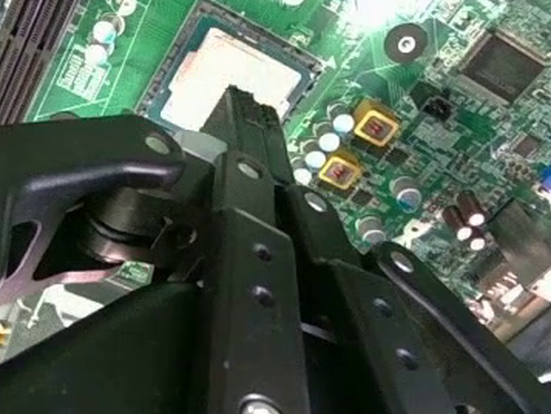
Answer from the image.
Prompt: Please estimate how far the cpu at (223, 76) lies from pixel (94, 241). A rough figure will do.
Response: ~83 mm

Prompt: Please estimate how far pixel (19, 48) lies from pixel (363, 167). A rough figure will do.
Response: ~113 mm

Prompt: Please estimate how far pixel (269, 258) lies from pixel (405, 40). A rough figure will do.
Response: ~110 mm

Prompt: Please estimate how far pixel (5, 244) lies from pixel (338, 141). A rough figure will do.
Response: ~130 mm

